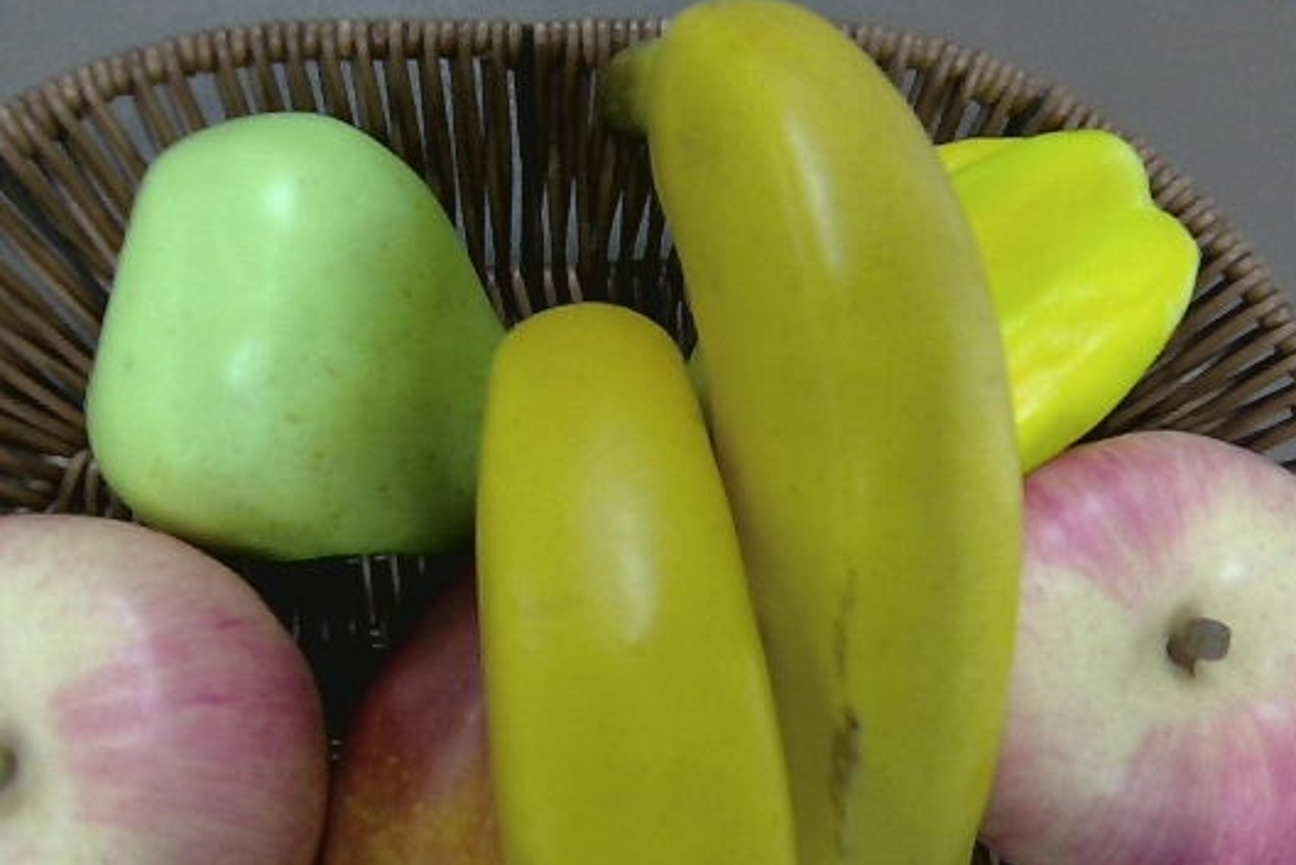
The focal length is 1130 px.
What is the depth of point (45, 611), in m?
0.160
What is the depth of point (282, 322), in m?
0.174
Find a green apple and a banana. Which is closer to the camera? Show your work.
Green apple: pixel (295, 344), depth ≈ 17.5 cm
Banana: pixel (829, 256), depth ≈ 14.5 cm
Comparison: 14.5 < 17.5
Closer: banana
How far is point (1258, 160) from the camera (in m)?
0.285
